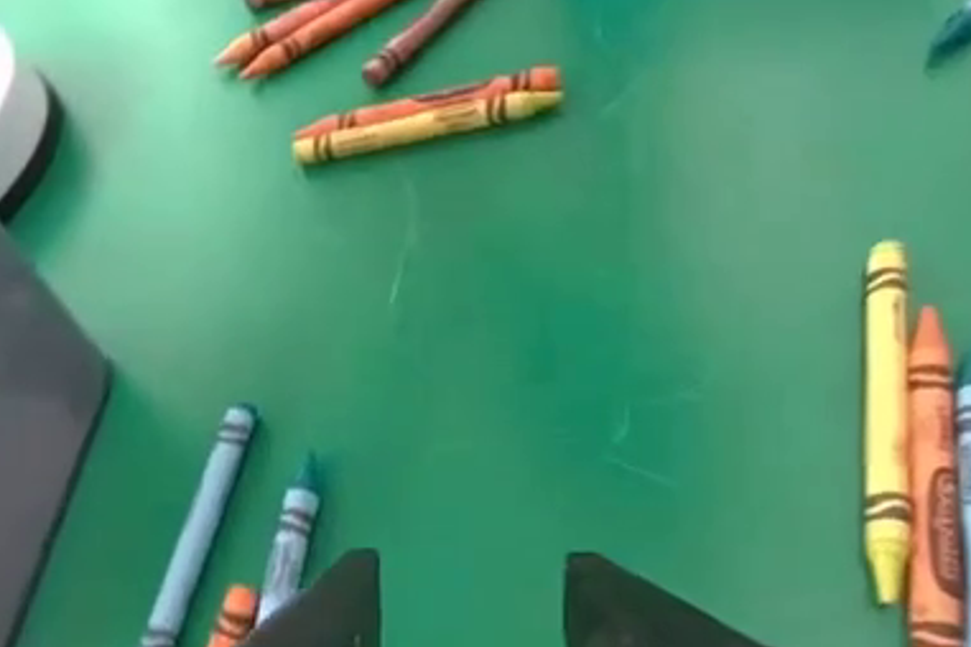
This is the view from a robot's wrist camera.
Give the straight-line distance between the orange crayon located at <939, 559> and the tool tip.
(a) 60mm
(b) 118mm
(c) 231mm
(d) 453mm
b
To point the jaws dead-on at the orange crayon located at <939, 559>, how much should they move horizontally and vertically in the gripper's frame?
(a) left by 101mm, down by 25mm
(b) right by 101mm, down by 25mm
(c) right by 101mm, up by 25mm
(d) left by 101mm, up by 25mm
b
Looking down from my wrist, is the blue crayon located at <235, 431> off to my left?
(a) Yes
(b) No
a
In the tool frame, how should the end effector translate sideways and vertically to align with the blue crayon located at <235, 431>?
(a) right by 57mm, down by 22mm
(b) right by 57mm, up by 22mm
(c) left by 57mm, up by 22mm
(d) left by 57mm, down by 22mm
d
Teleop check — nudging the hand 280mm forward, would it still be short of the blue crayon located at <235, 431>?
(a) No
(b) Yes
a
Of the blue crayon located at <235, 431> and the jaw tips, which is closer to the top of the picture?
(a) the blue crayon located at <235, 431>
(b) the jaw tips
a
